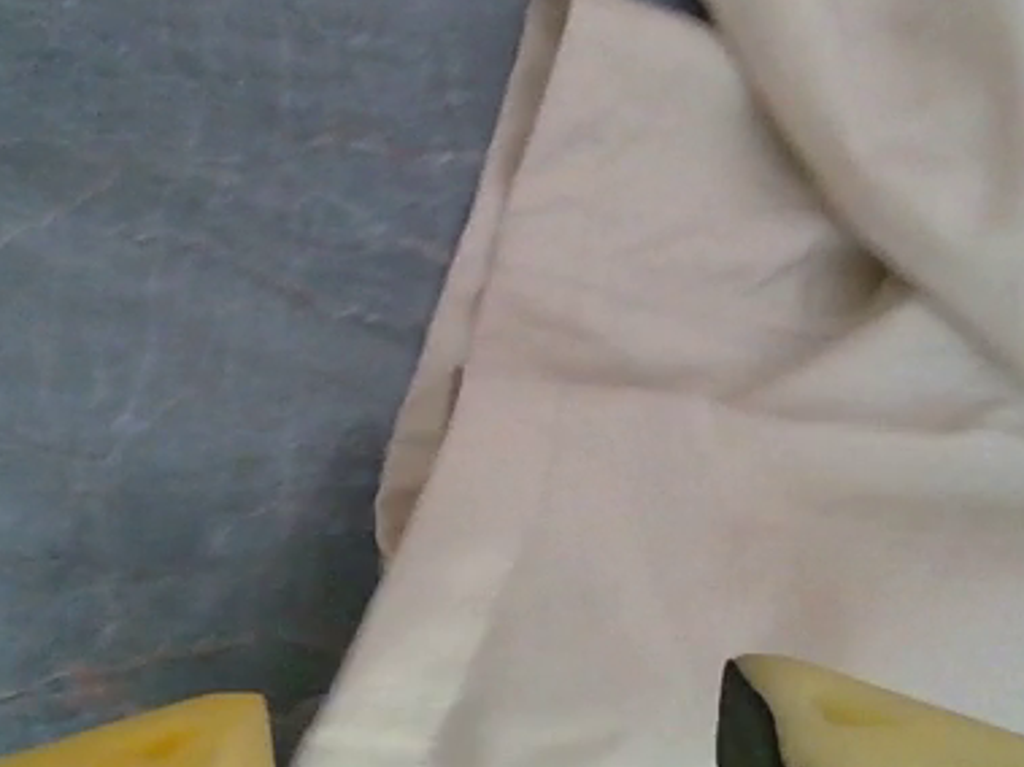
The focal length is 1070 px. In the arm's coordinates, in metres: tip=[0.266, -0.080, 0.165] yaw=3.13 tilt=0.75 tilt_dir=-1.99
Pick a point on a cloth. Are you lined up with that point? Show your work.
Cloth: pixel (898, 322)
Spot straight below the gripper: (256, 629)
Offset right in the image ~ 0.162 m
Offset up in the image ~ 0.076 m
Image right, in the arm's axes = (cos(yaw), sin(yaw)) = (cos(3.13), sin(3.13)) = (-1.000, 0.012)
Image up, in the arm's axes = (-sin(yaw), cos(yaw)) = (-0.012, -1.000)
Move = offset right * image right + offset up * image up = 0.162 * (-1.000, 0.012) + 0.076 * (-0.012, -1.000) = (-0.163, -0.074) m
Target = tip + move = (0.266, -0.080) + (-0.163, -0.074) = (0.103, -0.154) m
Length of the move = sqrt((-0.163)**2 + (-0.074)**2) = 0.179 m
Lined up (within 0.02 m)? 0.179 >= 0.02, so no
